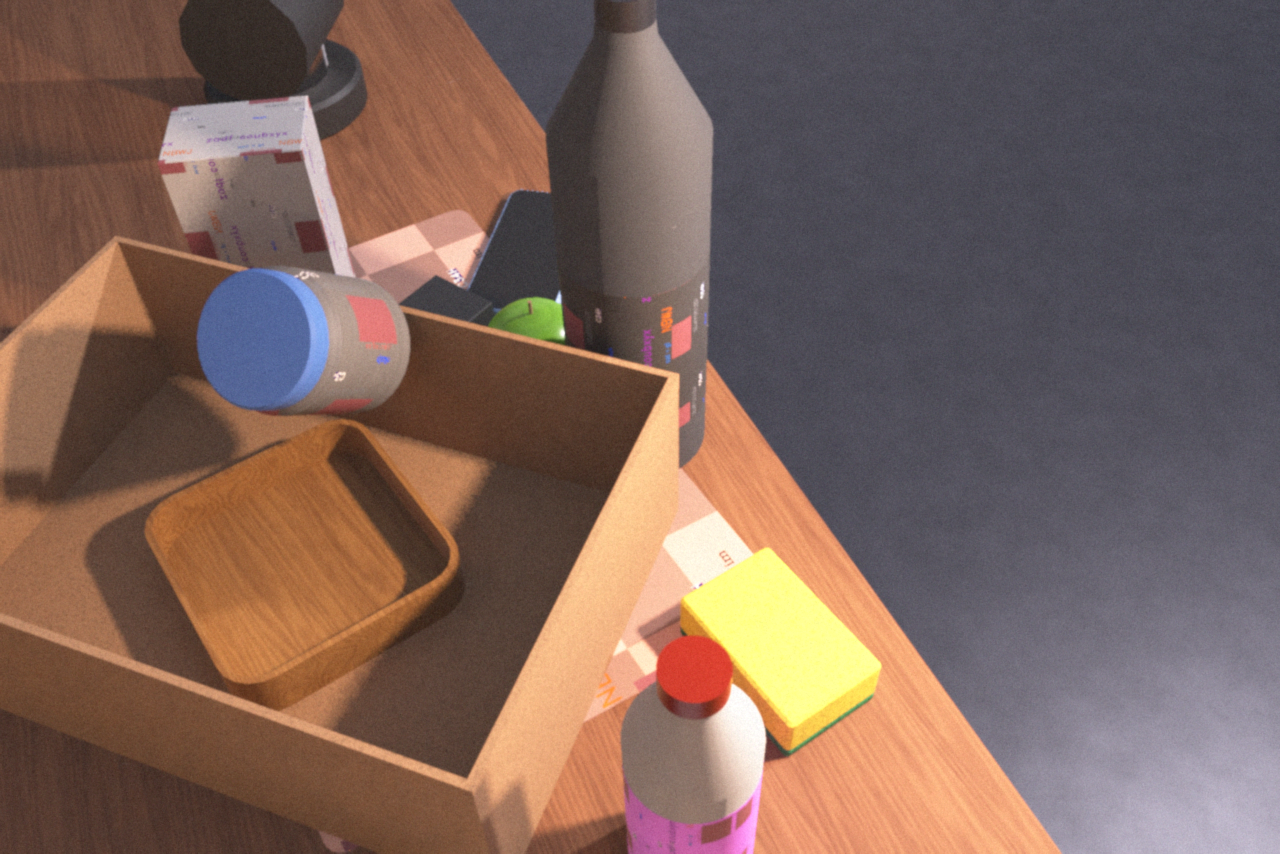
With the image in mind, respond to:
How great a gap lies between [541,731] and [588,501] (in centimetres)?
20.3

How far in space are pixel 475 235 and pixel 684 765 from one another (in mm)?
564

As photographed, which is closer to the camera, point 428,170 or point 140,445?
point 140,445

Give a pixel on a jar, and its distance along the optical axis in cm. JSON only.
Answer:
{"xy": [302, 342], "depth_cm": 59.3}

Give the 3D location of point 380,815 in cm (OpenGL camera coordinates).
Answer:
(-12.2, -18.2, -54.5)

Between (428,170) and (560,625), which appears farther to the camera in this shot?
(428,170)

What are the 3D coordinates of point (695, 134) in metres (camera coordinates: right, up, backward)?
(0.028, 0.148, -0.589)

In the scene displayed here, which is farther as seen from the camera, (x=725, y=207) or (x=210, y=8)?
(x=725, y=207)

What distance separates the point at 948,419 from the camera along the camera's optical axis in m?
1.870

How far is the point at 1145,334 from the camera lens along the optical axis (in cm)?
199.3

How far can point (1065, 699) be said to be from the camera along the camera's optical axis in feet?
5.011

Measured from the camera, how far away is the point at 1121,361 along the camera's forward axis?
195.0 centimetres

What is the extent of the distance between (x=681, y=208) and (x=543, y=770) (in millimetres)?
294

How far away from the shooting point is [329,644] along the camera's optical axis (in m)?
0.631

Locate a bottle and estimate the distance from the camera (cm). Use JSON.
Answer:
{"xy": [692, 756], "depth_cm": 46.2}

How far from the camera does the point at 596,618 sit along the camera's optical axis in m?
0.606

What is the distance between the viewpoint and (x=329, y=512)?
0.730 meters

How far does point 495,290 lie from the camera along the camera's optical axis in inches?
34.16

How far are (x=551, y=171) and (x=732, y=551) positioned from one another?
0.835ft
